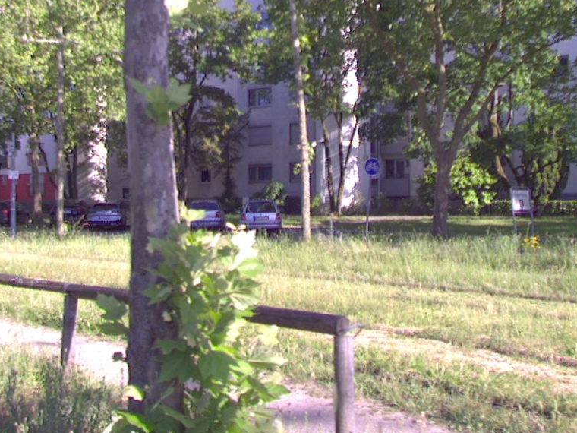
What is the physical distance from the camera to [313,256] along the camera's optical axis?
47.1 feet

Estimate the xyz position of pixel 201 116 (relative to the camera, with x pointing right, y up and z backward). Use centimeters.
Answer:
(-688, 761, -5928)

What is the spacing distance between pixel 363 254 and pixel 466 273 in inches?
176

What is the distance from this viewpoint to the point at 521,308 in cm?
903

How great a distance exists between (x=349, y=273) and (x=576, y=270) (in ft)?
13.5

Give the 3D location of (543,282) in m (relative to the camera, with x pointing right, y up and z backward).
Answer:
(3.78, -0.96, -11.42)

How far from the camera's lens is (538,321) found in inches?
314

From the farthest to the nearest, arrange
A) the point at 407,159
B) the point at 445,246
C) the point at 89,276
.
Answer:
1. the point at 407,159
2. the point at 445,246
3. the point at 89,276

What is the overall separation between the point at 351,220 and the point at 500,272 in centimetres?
2848

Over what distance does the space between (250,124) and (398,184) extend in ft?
42.0

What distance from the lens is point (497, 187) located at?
42.9 metres

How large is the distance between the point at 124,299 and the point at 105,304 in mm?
657

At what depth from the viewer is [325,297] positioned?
9691 mm

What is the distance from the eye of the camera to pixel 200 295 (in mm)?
10387

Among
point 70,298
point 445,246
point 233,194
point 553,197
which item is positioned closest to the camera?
point 70,298

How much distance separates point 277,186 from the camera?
1950 inches

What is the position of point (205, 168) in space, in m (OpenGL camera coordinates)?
(-5.93, 3.32, -53.84)

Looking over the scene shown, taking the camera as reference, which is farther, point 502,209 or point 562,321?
point 502,209

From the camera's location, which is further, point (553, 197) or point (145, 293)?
point (553, 197)

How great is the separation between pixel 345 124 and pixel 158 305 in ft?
128

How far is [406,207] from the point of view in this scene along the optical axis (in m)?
47.7

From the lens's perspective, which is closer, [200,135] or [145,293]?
[145,293]

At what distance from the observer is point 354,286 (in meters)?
12.1
